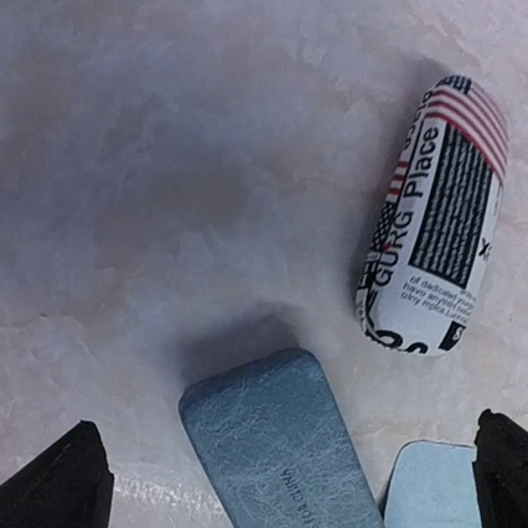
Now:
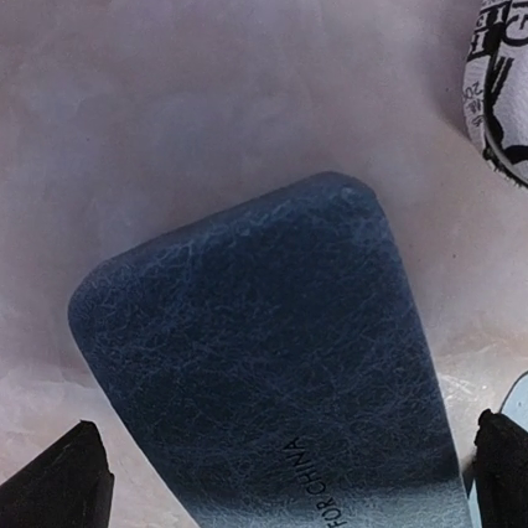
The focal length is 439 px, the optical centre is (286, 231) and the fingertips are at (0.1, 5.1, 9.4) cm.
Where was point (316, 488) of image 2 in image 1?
[297, 497]
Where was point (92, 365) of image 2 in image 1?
[193, 436]
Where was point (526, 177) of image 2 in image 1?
[386, 343]
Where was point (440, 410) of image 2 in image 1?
[353, 452]
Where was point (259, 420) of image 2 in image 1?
[271, 459]
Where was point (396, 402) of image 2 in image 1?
[332, 447]
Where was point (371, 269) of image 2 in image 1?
[317, 388]
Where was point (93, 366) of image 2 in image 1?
[193, 436]
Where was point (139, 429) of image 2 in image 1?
[214, 468]
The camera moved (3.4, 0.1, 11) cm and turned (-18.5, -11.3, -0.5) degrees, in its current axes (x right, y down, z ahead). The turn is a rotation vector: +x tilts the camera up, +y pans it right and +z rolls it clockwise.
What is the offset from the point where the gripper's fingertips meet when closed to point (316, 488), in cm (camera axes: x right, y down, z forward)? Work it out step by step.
Same point in image 1: (297, 497)
Lens distortion: too large to triangulate
Depth: about 8.5 cm
Right of the camera: about 0.7 cm
Down from the camera: about 5.7 cm
From the fingertips = (right, down, depth) - fingertips = (0.7, 5.7, 8.5) - (0.1, 5.1, 9.4) = (0.6, 0.6, -0.9) cm
Would closing now pinch that exact spot? yes
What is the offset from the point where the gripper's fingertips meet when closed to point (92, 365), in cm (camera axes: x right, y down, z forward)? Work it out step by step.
Same point in image 1: (193, 436)
Lens distortion: large, but it mostly cancels out here
With the camera's turn undone = (193, 436) rotated by (18.5, 11.3, 0.5) degrees = (285, 278)
Disparity in x = 285 - 92 = 193 px
Pixels from centre = 285 - 286 = -1 px
Depth = (focal length * move right - pixels from centre * move ahead) / disparity = (439 * 3.4 - (-1) * 11) / 193 = (1492.6 - (-11)) / 193 = 1503.6 / 193 = 7.8 cm
Right of the camera: about -3.8 cm
Down from the camera: about 2.6 cm
From the fingertips = (right, down, depth) - fingertips = (-3.8, 2.6, 7.8) - (0.1, 5.1, 9.4) = (-3.9, -2.5, -1.6) cm
Would closing now pinch that exact spot? no
